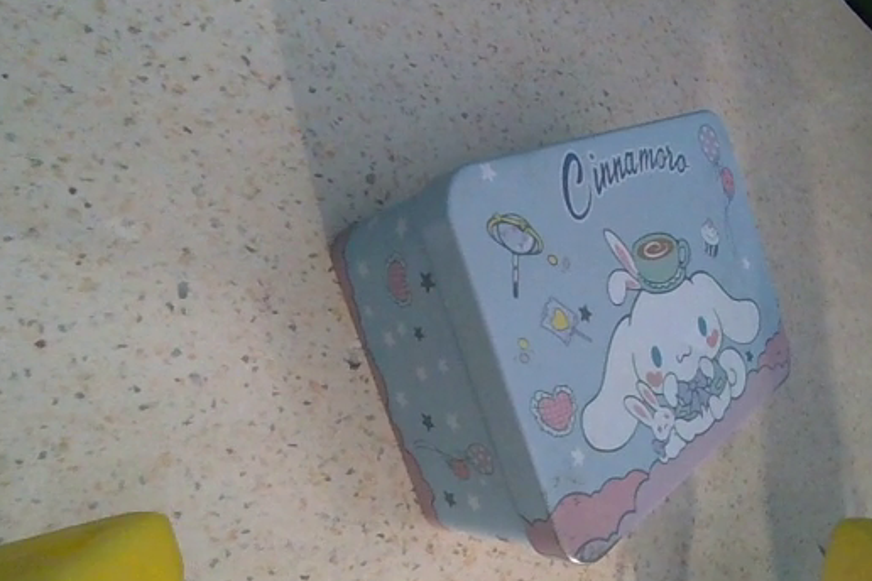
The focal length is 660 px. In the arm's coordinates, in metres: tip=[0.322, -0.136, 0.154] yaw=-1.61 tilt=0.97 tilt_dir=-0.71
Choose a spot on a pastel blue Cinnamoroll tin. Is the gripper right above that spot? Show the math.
Pastel blue Cinnamoroll tin: at (592, 326)
Where the gripper would land: (181, 499)
Error right in the image ≈ 0.101 m
Error up in the image ≈ 0.056 m
Image right, in the arm's axes = (cos(yaw), sin(yaw)) = (cos(-1.61), sin(-1.61)) = (-0.039, -0.999)
Image up, in the arm's axes = (-sin(yaw), cos(yaw)) = (0.999, -0.039)
Move = error right × image right + error up × image up = 0.101 × (-0.039, -0.999) + 0.056 × (0.999, -0.039) = (0.052, -0.103) m
Target = tip + move = (0.322, -0.136) + (0.052, -0.103) = (0.374, -0.239) m
Distance to move = √(0.052² + (-0.103)²) = 0.115 m
Lined up (within 0.02 m)? 0.115 ≥ 0.02, so no
